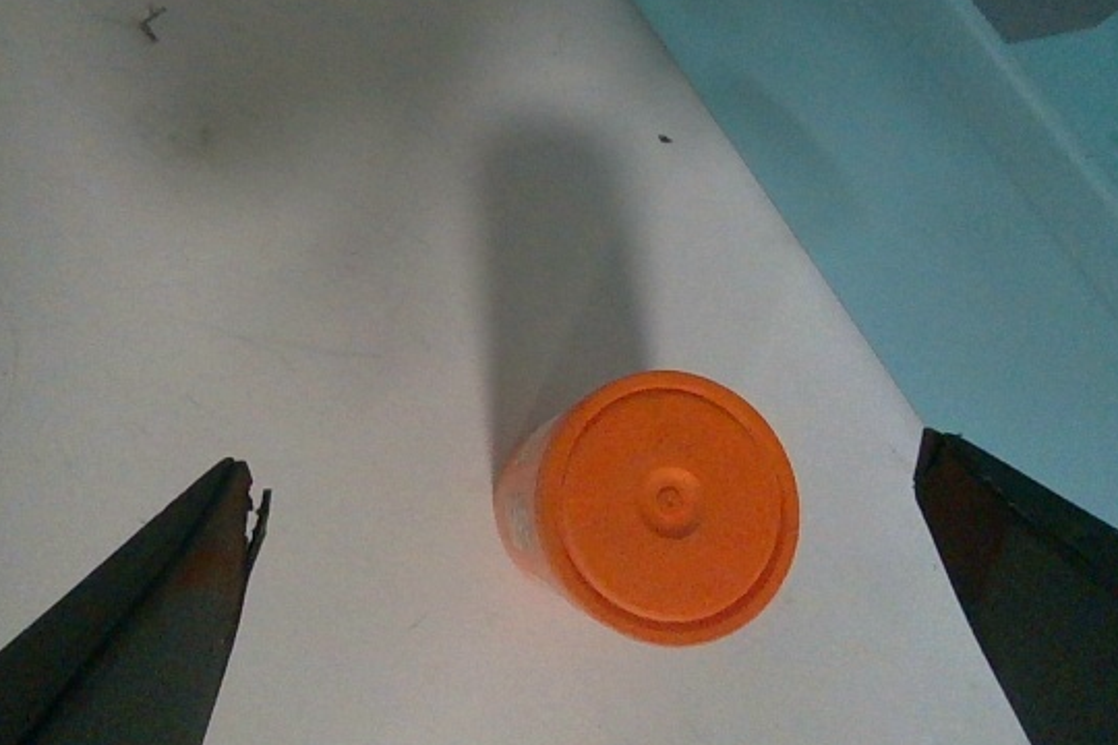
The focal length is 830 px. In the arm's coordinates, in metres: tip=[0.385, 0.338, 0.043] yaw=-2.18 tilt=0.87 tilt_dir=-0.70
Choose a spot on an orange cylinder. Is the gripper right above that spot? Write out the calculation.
Orange cylinder: at (646, 503)
Where the gripper would land: (464, 518)
Offset right in the picture ≈ 0.024 m
Offset up in the picture ≈ -0.001 m
Picture right, in the arm's axes = (cos(yaw), sin(yaw)) = (cos(-2.18), sin(-2.18)) = (-0.572, -0.820)
Picture up, in the arm's axes = (-sin(yaw), cos(yaw)) = (0.820, -0.572)
Move = offset right × picture right + offset up × picture up = 0.024 × (-0.572, -0.820) + (-0.001) × (0.820, -0.572) = (-0.015, -0.019) m
Goal = tip + move = (0.385, 0.338) + (-0.015, -0.019) = (0.370, 0.319) m
Distance to move = √((-0.015)² + (-0.019)²) = 0.024 m
Lined up (within 0.02 m)? 0.024 ≥ 0.02, so no
